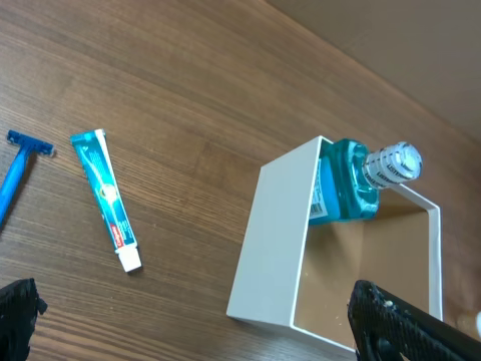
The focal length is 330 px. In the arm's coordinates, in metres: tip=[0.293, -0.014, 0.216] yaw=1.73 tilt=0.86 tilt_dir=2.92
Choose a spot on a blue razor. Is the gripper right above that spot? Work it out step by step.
Blue razor: pixel (30, 144)
Spot straight below the gripper: (93, 290)
Offset right in the image ≈ -0.071 m
Offset up in the image ≈ 0.127 m
Image right, in the arm's axes = (cos(yaw), sin(yaw)) = (cos(1.73), sin(1.73)) = (-0.159, 0.987)
Image up, in the arm's axes = (-sin(yaw), cos(yaw)) = (-0.987, -0.159)
Move = offset right × image right + offset up × image up = -0.071 × (-0.159, 0.987) + 0.127 × (-0.987, -0.159) = (-0.114, -0.090) m
Target = tip + move = (0.293, -0.014) + (-0.114, -0.090) = (0.179, -0.104) m
Distance to move = √((-0.114)² + (-0.090)²) = 0.145 m
Lined up (within 0.02 m)? 0.145 ≥ 0.02, so no
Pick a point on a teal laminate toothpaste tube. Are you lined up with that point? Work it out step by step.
Teal laminate toothpaste tube: pixel (88, 141)
Spot straight below the gripper: (93, 290)
Offset right in the image ≈ -0.020 m
Offset up in the image ≈ 0.140 m
Image right, in the arm's axes = (cos(yaw), sin(yaw)) = (cos(1.73), sin(1.73)) = (-0.159, 0.987)
Image up, in the arm's axes = (-sin(yaw), cos(yaw)) = (-0.987, -0.159)
Move = offset right × image right + offset up × image up = -0.020 × (-0.159, 0.987) + 0.140 × (-0.987, -0.159) = (-0.135, -0.042) m
Target = tip + move = (0.293, -0.014) + (-0.135, -0.042) = (0.158, -0.056) m
Distance to move = √((-0.135)² + (-0.042)²) = 0.141 m
Lined up (within 0.02 m)? 0.141 ≥ 0.02, so no
